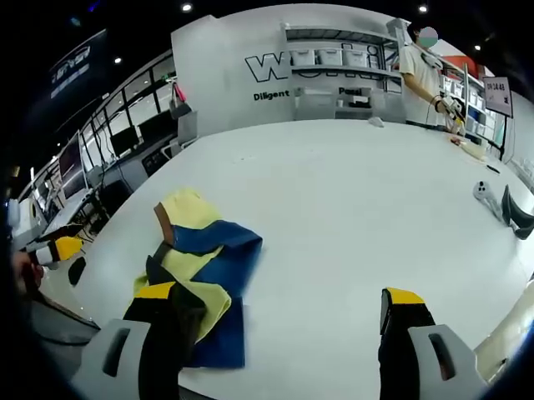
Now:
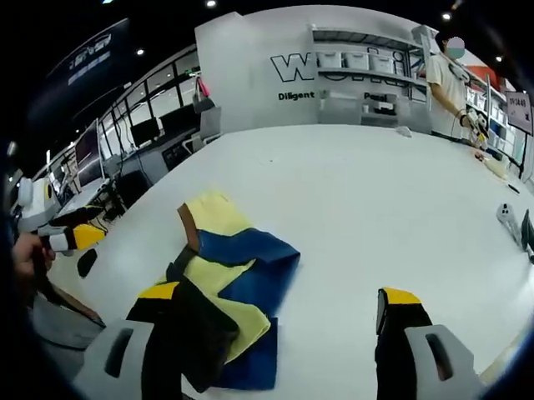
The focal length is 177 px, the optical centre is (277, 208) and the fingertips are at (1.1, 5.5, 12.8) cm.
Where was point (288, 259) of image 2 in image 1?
[251, 244]
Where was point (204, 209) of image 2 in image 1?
[178, 206]
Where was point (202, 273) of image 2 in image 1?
[177, 264]
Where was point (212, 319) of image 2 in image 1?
[185, 303]
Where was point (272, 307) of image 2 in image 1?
[237, 288]
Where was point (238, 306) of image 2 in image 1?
[205, 286]
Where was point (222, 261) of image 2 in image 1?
[193, 251]
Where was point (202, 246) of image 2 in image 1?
[176, 239]
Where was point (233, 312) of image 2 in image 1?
[200, 292]
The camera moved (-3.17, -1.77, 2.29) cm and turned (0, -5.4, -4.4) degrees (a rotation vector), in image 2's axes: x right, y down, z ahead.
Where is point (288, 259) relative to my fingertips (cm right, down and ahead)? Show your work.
In image 1: (251, 244)
Lens distortion: small
With the camera's turn undone = (251, 244) rotated by (0, 5.4, 4.4) degrees = (265, 242)
Shift in x = 265 − 288 = -23 px
Pixels from centre = 265 − 277 = -12 px
Depth = (focal length × move right − pixels from centre × move ahead) / shift = (177 × (-3.17) − (-12) × 2.29) / (-23) = (-561.09 − (-27.48)) / (-23) = -533.61 / (-23) = 23.2 cm
Right of the camera ≈ 1.5 cm
Down from the camera ≈ 6.9 cm
From the fingertips = (right, down, depth) − fingertips = (1.5, 6.9, 23.2) − (1.1, 5.5, 12.8) = (0.4, 1.4, 10.4) cm
Between the fingers? no
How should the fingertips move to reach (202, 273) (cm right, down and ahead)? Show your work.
In image 1: (177, 264)
Lens distortion: large, but it mostly cancels out here
With the camera's turn undone = (177, 264) rotated by (0, 5.4, 4.4) degrees = (194, 254)
Shift in y = 254 − 273 = -19 px
Pixels from centre = 254 − 208 = 46 px
Depth = (focal length × move down − pixels from centre × move ahead) / shift = (177 × (-1.77) − 46 × 2.29) / (-19) = (-313.29 − 105.34) / (-19) = -418.63 / (-19) = 22.0 cm
Right of the camera ≈ -10.5 cm
Down from the camera ≈ 9.2 cm
From the fingertips = (right, down, depth) − fingertips = (-10.5, 9.2, 22.0) − (1.1, 5.5, 12.8) = (-11.6, 3.7, 9.2) cm
Between the fingers? no
